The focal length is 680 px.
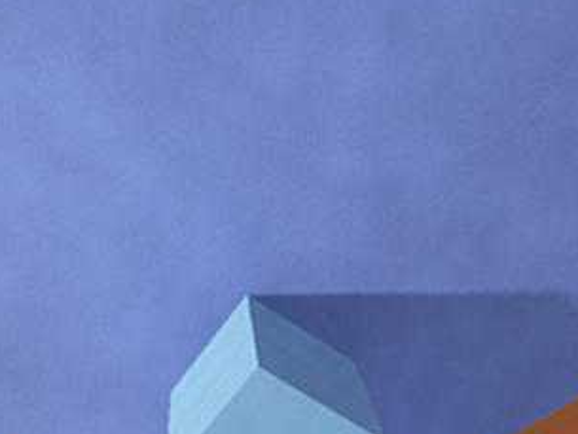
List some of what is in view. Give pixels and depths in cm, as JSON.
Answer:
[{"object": "block", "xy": [270, 421], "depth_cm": 16.0}]

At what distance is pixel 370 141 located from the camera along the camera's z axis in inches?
7.19

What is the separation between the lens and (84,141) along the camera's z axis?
6.80 inches

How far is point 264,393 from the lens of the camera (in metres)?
0.16

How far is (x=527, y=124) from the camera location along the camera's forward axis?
0.19 metres

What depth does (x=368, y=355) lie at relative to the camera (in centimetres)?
20.3

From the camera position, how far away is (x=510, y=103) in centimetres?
18.4

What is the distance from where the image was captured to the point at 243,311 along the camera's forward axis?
7.31 inches
